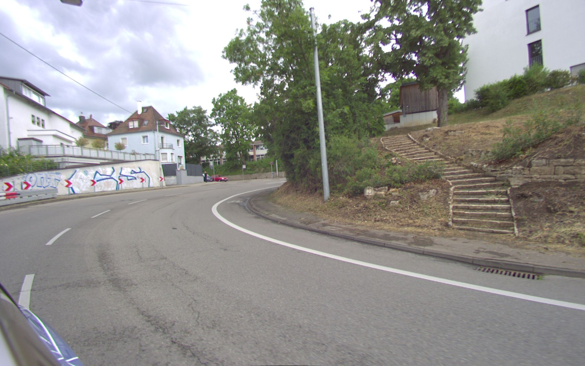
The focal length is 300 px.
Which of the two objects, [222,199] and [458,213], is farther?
[222,199]

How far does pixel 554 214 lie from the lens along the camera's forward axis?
25.0ft

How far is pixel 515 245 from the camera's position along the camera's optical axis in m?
7.09

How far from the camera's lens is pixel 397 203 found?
10.6 meters

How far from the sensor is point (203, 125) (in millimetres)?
76234

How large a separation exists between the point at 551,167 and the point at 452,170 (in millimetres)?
3601

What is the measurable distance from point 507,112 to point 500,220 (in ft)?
54.3

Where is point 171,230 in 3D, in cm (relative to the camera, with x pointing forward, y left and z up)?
(1063, 408, -165)

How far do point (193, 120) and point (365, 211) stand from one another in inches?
2650

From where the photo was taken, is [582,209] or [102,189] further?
[102,189]

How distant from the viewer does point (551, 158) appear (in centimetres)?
890

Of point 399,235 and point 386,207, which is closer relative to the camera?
point 399,235

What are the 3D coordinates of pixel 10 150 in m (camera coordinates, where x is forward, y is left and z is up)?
(26.93, 24.59, 2.69)

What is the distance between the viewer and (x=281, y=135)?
59.5 feet

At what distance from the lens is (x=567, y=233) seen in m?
6.96

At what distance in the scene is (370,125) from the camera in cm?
2074

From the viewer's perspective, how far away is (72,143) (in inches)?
1375

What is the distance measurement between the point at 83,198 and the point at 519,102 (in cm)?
3285

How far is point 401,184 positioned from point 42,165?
1136 inches

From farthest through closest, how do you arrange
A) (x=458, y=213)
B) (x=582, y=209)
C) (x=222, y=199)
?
(x=222, y=199) > (x=458, y=213) > (x=582, y=209)

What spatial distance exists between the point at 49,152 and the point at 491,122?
115ft

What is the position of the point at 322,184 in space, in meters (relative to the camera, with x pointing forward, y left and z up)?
(16.00, -1.79, -0.16)

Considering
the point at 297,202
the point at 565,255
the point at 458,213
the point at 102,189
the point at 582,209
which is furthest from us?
the point at 102,189
